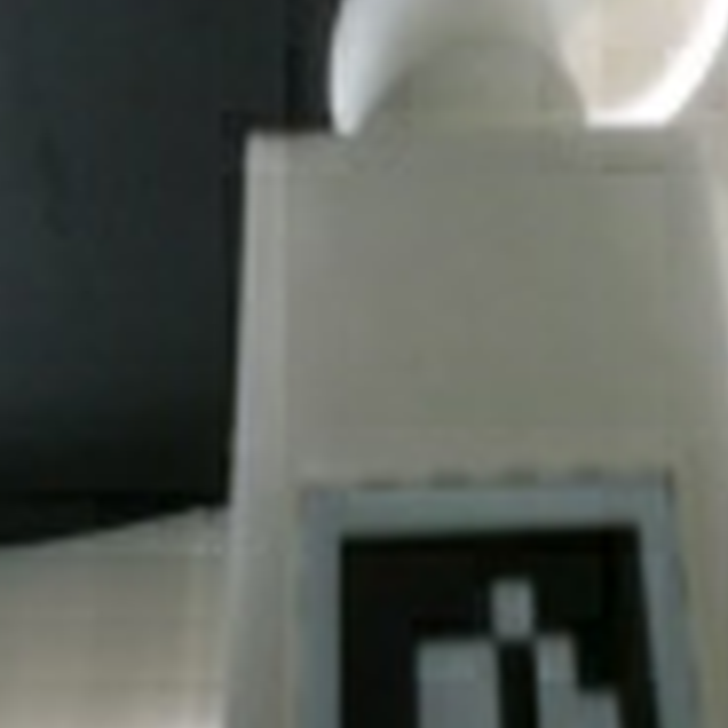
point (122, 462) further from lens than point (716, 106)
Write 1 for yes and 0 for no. 1
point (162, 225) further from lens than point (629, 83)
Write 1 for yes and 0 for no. 1
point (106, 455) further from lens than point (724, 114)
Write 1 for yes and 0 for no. 1
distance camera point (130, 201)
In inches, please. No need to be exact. 8 inches.
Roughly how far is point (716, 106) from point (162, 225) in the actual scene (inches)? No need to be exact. 3 inches.
